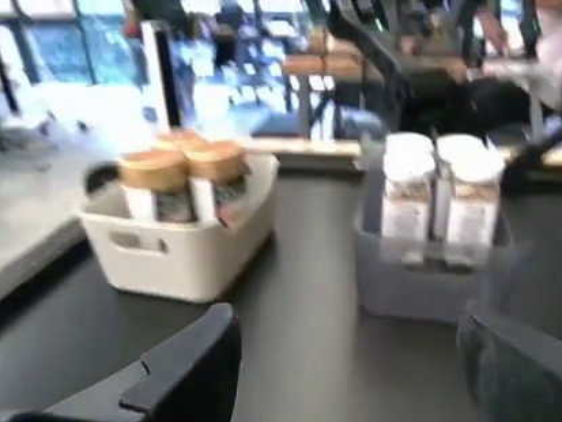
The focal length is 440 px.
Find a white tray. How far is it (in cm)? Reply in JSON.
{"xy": [184, 271], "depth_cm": 39.1}
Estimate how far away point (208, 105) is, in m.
3.85
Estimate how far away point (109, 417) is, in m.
0.06
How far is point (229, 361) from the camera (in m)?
0.09
